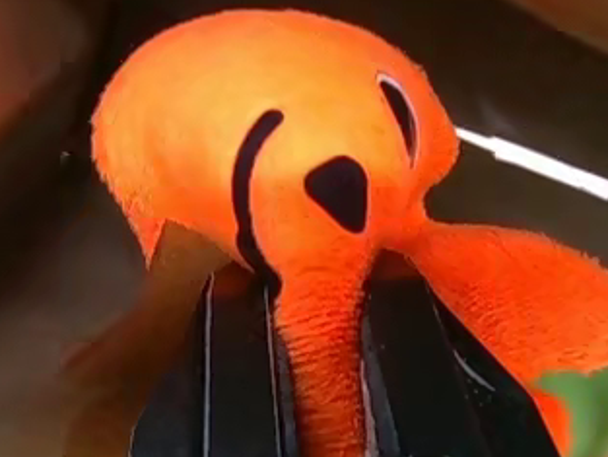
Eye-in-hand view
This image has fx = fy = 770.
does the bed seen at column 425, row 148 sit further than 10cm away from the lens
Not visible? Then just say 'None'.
None
Can the camera see the orange plush toy right now?
Yes
